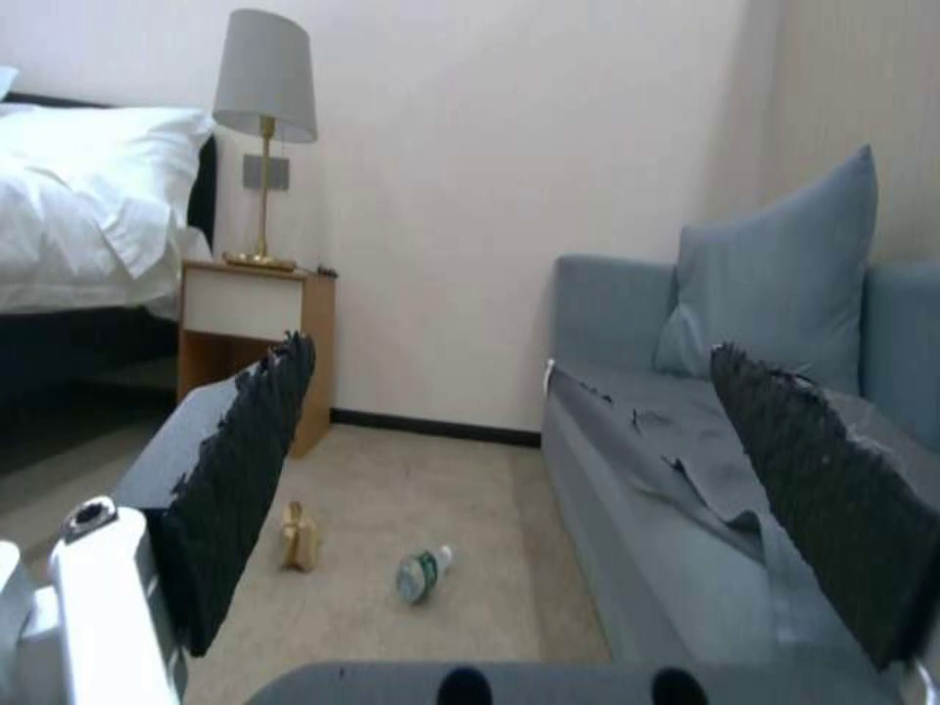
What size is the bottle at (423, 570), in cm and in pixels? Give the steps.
Actual size ≈ 7.5 cm
Edge pixels: (406, 558), (437, 581)
Size in the image = √((437 - 406)² + (581 - 558)²) = 39 px
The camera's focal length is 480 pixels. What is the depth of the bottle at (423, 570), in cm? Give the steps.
Distance from the camera = focal length · actual size / size in the image = 480 · 7.5 / 39 = 92.3 cm
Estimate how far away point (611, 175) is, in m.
1.845
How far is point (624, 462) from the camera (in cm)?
76.2
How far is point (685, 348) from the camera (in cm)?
151.2
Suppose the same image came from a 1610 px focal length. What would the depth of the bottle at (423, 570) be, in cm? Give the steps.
Distance from the camera = focal length · actual size / size in the image = 1610 · 7.5 / 39 = 309.6 cm
